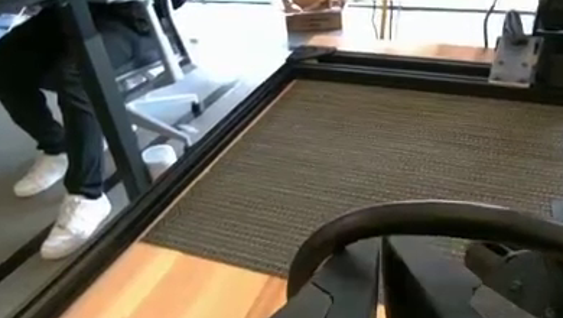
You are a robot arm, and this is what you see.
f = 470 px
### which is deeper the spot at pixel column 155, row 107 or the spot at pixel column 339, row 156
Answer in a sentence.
From the camera's viewpoint, the farther of the spot at pixel column 155, row 107 and the spot at pixel column 339, row 156 is the spot at pixel column 155, row 107.

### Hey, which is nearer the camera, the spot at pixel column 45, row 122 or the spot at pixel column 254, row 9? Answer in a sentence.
Measured from the camera, the closer of the spot at pixel column 45, row 122 and the spot at pixel column 254, row 9 is the spot at pixel column 45, row 122.

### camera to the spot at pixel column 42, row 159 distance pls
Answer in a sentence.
The photo places the spot at pixel column 42, row 159 at a depth of 2.03 metres.

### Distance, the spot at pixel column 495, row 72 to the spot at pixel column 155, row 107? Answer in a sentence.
The spot at pixel column 495, row 72 and the spot at pixel column 155, row 107 are 1.85 metres apart.

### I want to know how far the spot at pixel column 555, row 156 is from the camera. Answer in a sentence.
Seen from the camera, the spot at pixel column 555, row 156 lies at a depth of 0.47 metres.

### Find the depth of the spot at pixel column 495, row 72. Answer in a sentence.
The distance from the camera to the spot at pixel column 495, row 72 is 0.60 metres.

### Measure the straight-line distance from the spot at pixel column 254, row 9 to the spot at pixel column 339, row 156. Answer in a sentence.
From the spot at pixel column 254, row 9 to the spot at pixel column 339, row 156 it is 3.41 metres.

